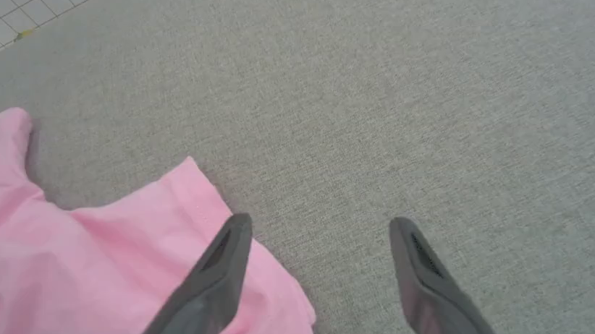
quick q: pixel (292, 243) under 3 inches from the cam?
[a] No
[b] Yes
a
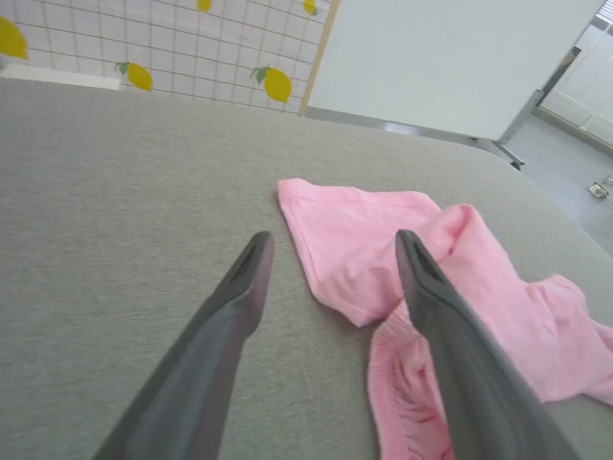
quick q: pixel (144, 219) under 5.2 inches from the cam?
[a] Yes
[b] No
b
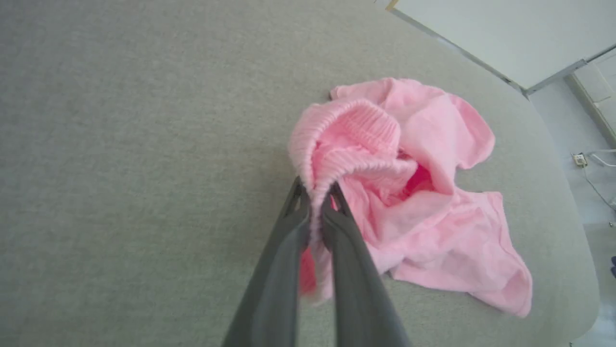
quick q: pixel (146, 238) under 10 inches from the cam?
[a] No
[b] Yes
b
